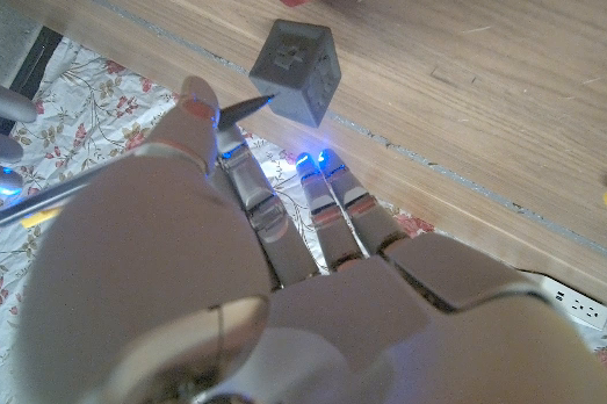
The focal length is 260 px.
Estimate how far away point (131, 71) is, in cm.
62.1
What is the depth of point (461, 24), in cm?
15.4
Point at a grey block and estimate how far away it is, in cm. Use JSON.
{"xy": [296, 72], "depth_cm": 20.8}
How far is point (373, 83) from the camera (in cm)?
23.9
